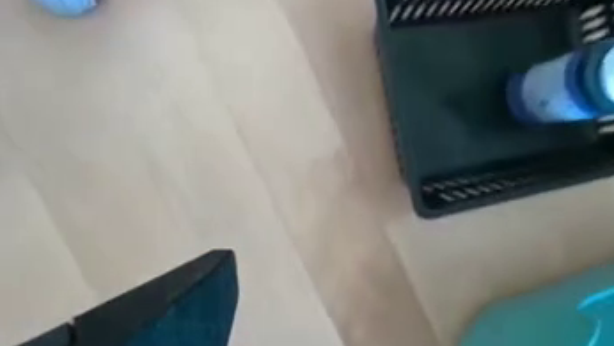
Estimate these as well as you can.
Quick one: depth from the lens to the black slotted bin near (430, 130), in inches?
12.4

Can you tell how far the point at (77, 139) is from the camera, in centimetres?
28.5

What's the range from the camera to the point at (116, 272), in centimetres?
28.8

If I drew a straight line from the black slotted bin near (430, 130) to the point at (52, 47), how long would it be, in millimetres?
189

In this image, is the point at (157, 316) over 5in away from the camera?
No.

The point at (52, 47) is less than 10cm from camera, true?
No.

